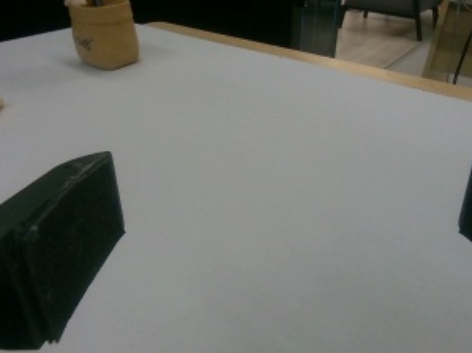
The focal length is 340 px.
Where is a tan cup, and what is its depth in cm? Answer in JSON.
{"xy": [103, 24], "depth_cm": 41.4}
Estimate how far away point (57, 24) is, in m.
1.087
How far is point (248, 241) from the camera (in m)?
0.211
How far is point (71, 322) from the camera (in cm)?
16.8
